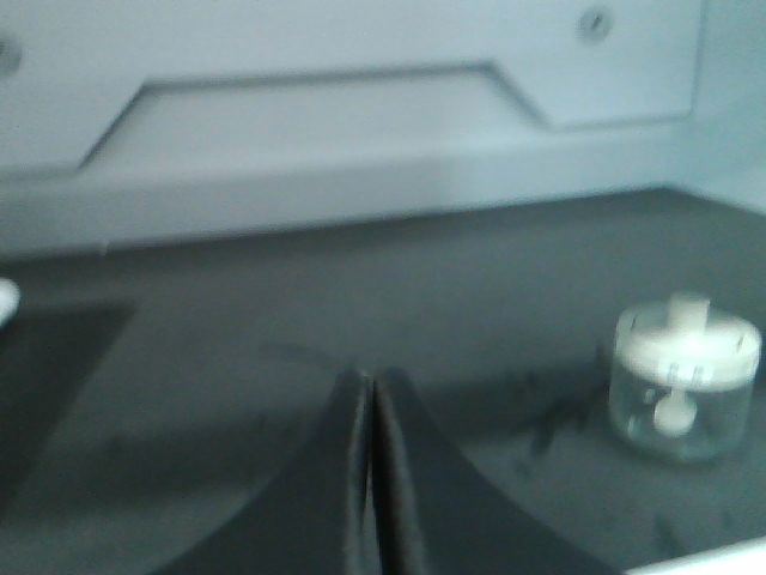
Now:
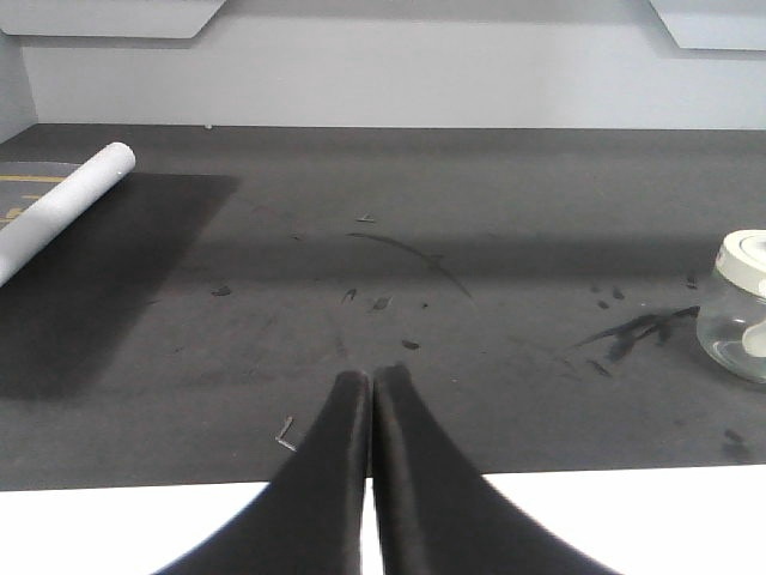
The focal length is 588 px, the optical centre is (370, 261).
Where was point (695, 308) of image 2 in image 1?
[607, 386]
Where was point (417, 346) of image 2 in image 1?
hidden
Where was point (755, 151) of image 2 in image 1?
[638, 211]
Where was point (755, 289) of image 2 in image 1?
[656, 367]
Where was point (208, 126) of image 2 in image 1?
[105, 252]
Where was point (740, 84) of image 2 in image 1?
[613, 151]
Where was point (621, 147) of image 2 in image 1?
[518, 223]
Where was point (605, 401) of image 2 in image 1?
[533, 508]
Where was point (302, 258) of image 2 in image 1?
[207, 390]
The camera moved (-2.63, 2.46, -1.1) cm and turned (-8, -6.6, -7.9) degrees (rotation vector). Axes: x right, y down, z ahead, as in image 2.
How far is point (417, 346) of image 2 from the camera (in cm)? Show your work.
Match in image 1: hidden, so can't triangulate
Estimated depth: about 41.6 cm
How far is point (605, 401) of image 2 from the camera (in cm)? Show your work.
Match in image 1: (533, 508)
Lens distortion: small
Corrected for the turn = (533, 508) rotated by (8, 6.6, 7.9) degrees = (568, 447)
Parallax in y = 447 - 401 = 46 px
Pixels from centre = 447 - 261 = 186 px
Depth = (focal length * move down - pixels from centre * move ahead) / parallax = (588 * 2.46 - 186 * (-1.1)) / 46 = (1446.48 - (-204.6)) / 46 = 1651.08 / 46 = 35.9 cm
